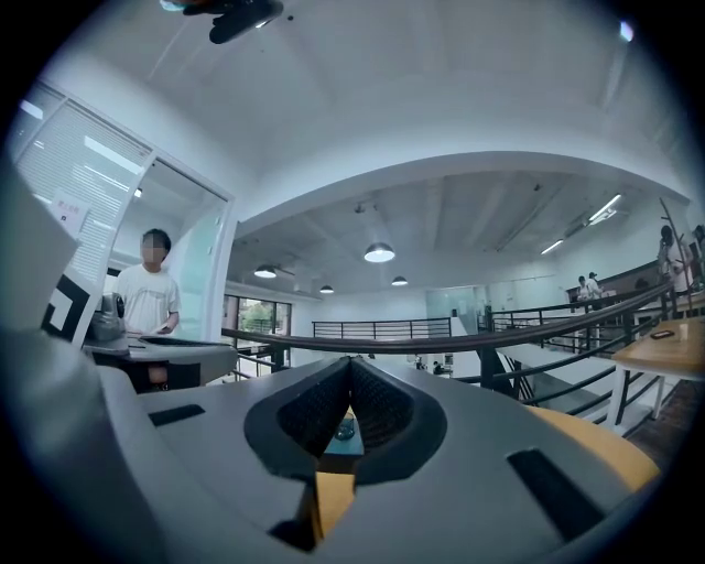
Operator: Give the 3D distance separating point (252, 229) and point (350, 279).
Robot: Approximately 5.04 m
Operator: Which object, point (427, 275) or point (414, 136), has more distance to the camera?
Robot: Point (427, 275)
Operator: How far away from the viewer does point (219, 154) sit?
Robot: Approximately 1.30 m
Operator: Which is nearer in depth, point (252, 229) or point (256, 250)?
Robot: Point (252, 229)
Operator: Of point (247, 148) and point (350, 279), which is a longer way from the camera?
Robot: Point (350, 279)
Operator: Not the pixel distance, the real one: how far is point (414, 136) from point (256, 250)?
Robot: Approximately 5.02 m
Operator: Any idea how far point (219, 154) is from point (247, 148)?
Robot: Approximately 0.48 m
